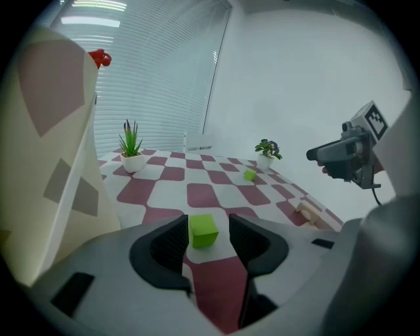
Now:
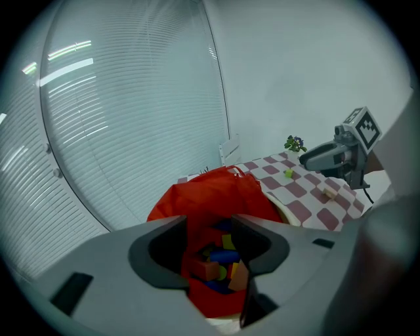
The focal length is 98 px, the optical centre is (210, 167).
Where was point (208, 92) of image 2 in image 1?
[194, 78]
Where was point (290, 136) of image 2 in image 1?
[264, 140]
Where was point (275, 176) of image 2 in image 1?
[230, 174]
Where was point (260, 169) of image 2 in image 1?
[217, 164]
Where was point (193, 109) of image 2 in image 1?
[169, 85]
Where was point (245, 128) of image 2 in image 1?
[224, 133]
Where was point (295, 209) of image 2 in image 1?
hidden
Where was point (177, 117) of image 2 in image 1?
[149, 84]
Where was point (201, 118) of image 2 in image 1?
[176, 98]
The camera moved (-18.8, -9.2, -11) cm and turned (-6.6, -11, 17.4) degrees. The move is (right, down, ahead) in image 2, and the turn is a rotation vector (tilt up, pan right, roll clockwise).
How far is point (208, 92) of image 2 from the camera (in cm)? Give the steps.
Match in image 1: (194, 78)
Lens distortion: too large to triangulate
Depth by eye ≈ 61.3 cm
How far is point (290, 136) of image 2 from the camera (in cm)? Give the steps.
Match in image 1: (264, 140)
Lens distortion: too large to triangulate
Depth by eye ≈ 48.6 cm
